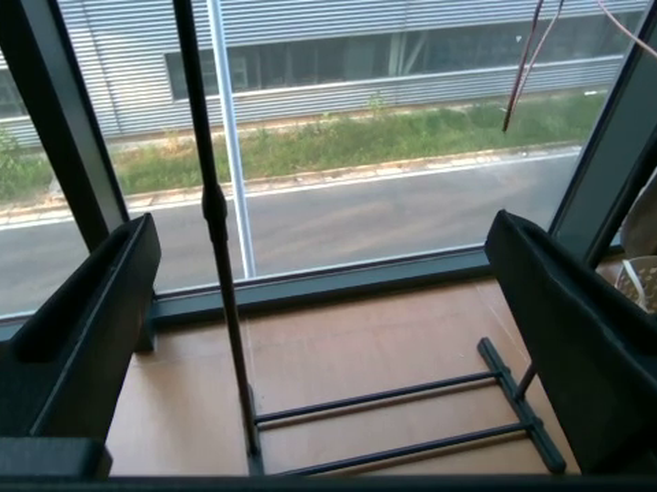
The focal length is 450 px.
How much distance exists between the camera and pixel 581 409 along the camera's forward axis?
13.3 centimetres

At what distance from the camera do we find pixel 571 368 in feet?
0.45

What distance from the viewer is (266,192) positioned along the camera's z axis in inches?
49.33

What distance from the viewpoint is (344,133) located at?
1.21 m

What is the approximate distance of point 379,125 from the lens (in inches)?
47.80

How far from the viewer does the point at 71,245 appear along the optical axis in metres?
1.19

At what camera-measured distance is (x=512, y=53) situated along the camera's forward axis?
1.18 metres

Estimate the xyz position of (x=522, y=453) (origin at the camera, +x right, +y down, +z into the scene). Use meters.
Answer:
(0.378, 0.408, 0.902)

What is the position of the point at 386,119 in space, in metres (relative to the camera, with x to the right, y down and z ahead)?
(0.152, -0.340, 1.210)

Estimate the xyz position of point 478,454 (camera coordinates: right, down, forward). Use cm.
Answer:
(29.3, 41.1, 89.8)

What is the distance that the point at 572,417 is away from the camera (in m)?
0.14

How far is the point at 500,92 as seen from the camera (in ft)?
4.04
